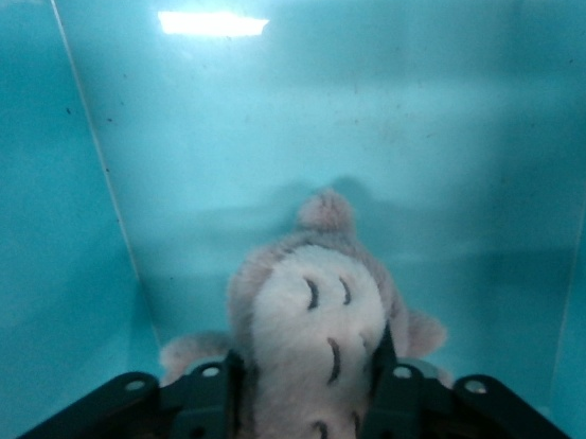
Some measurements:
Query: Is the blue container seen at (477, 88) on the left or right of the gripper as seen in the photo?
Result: right
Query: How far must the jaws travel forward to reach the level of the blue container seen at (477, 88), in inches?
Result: 0.5
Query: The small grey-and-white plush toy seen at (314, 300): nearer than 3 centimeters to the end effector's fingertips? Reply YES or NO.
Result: NO.
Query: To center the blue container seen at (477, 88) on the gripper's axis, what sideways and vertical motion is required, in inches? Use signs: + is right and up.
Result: 2.6, 4.2
